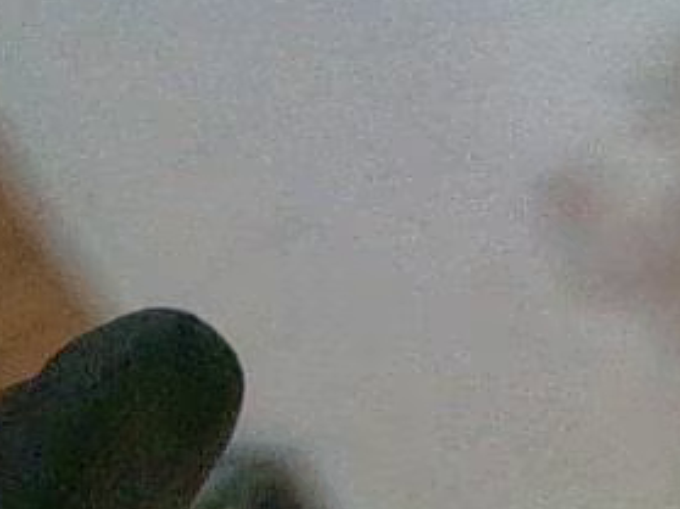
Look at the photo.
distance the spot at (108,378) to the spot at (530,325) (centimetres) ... 34.9
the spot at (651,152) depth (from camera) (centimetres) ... 34.4
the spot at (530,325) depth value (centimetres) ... 41.9
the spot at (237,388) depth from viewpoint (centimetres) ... 10.7
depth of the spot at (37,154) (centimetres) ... 47.4
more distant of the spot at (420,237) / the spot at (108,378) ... spot at (420,237)
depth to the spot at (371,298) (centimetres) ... 44.7
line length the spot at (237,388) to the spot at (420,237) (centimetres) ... 31.1
